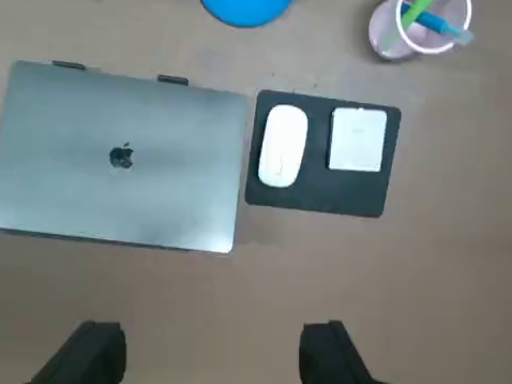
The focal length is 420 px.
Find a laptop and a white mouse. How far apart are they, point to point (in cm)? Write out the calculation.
Laptop: at (104, 157), depth ≈ 51.8 cm
White mouse: at (285, 135), depth ≈ 56.1 cm
Offset across the image ≈ 23.3 cm
Depth offset = 56.1 - 51.8 = 4.3 cm
Straight-line distance = √(offset across the image² + depth offset²) = √(23.3² + 4.3²) = 23.7 cm
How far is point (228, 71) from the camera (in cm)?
56.2
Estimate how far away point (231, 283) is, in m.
0.626
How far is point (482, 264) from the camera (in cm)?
64.3
